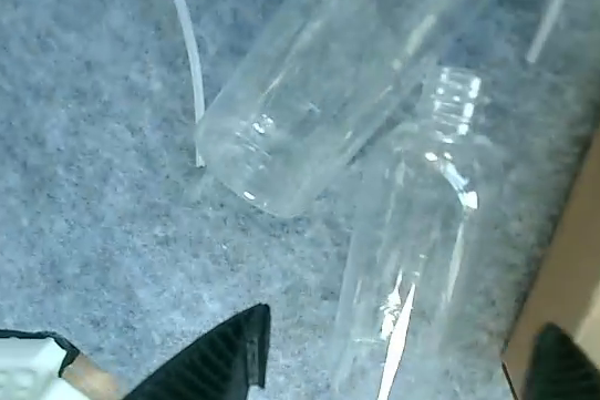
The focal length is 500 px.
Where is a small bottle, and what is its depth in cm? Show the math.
Pixel: (426, 188)
Edge pixels: (356, 225), (470, 254)
Size in pixels = sqrt((470 - 356)^2 + (254 - 225)^2) = 118 px
True size ≈ 4.4 cm
Distance from the camera = focal length * true size / size in pixels = 500 * 4.4 / 118 = 18.6 cm
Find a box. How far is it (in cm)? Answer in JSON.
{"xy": [591, 287], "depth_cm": 14.7}
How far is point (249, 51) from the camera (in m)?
0.159
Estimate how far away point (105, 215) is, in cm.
18.4
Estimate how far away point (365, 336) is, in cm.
20.2
